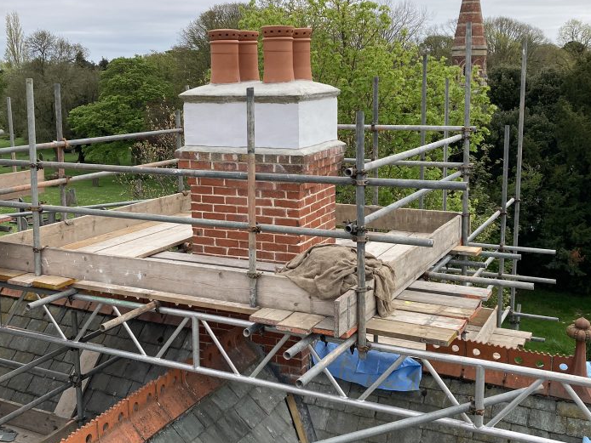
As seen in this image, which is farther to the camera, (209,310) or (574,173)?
(574,173)

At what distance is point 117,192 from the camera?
137 ft

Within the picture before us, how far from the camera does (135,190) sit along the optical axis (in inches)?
1027

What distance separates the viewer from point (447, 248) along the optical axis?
762 centimetres

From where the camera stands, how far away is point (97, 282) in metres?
6.30

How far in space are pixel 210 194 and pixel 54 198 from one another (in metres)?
36.2

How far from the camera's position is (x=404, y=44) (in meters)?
25.1

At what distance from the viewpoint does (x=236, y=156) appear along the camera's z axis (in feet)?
22.1

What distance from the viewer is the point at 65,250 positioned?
636cm

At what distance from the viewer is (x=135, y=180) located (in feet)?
79.6

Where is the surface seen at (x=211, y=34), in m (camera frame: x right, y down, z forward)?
(-0.83, -1.85, 6.97)

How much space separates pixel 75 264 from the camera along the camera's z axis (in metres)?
6.37

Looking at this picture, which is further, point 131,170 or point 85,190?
point 85,190

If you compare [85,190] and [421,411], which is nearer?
[421,411]

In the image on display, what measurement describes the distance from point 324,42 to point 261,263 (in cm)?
1513

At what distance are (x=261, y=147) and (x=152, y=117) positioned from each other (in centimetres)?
3323

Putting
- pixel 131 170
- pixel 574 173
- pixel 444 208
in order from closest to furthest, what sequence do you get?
pixel 131 170, pixel 444 208, pixel 574 173

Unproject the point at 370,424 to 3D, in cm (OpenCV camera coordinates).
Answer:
(71, 196, 708)

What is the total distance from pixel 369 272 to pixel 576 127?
26964 mm

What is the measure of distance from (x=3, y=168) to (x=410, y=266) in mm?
45109

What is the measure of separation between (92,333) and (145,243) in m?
1.18

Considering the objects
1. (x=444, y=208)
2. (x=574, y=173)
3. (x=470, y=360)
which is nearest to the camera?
(x=470, y=360)

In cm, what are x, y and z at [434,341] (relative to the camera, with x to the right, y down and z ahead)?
(99, 85, 522)
